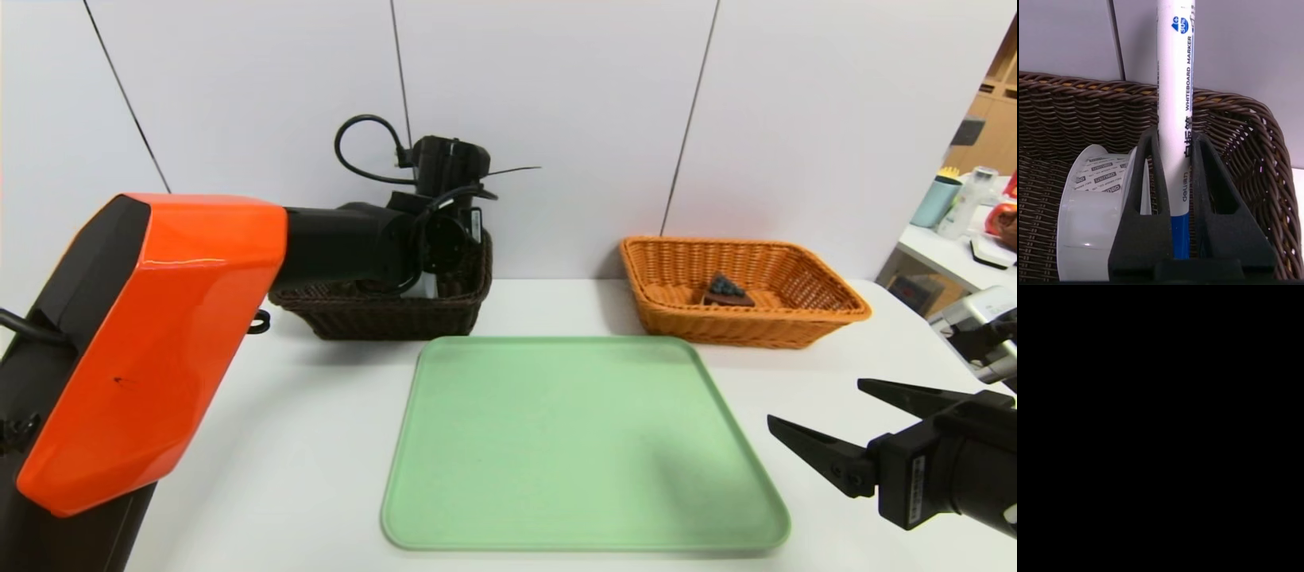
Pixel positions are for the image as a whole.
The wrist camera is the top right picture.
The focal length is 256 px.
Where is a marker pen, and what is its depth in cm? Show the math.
Position in the image: (1176, 78)
Edges: (1158, 129), (1191, 129)
Span in the image = 1191 − 1158 = 33 px
Actual span ≈ 1.5 cm
Depth = focal length × actual span / span in the image = 256 × 1.5 / 33 = 11.6 cm
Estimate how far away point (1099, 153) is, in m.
0.186
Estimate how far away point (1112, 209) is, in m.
0.145
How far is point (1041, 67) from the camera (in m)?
0.206
